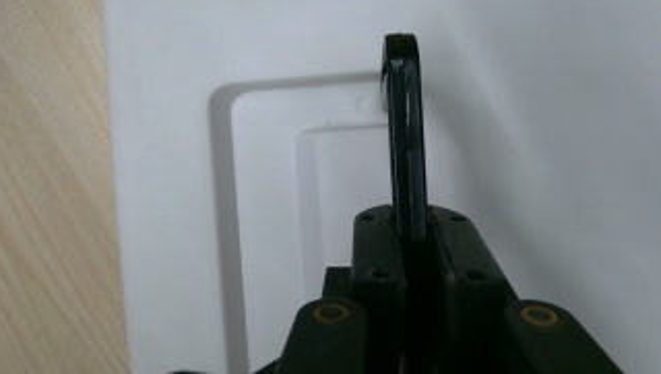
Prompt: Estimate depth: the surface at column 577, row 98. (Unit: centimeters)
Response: 15 centimeters.

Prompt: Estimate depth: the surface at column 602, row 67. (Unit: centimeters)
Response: 15 centimeters.

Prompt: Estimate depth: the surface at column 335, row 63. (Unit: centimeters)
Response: 16 centimeters.

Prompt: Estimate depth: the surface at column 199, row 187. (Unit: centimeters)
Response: 17 centimeters.

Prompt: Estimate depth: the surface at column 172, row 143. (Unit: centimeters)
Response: 17 centimeters.

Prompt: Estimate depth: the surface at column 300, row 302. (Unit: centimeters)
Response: 16 centimeters.

